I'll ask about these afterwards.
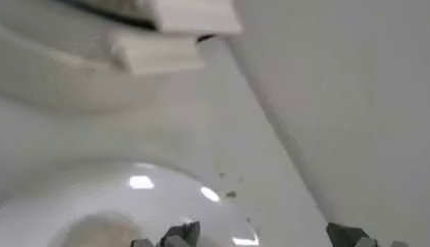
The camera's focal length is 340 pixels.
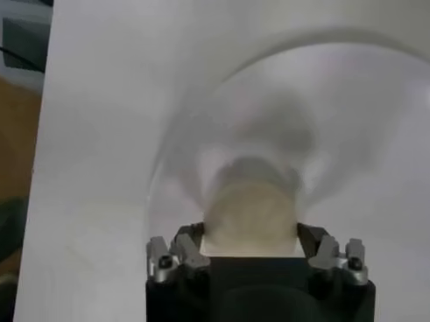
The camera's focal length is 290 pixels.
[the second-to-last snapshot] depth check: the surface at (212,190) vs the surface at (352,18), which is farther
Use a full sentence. For the surface at (212,190) versus the surface at (352,18), the deeper object is the surface at (352,18).
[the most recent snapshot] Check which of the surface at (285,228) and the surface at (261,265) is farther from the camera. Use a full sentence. For the surface at (285,228) versus the surface at (261,265), the deeper object is the surface at (285,228).
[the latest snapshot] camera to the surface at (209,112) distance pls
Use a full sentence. Seen from the camera, the surface at (209,112) lies at a depth of 23.2 centimeters.
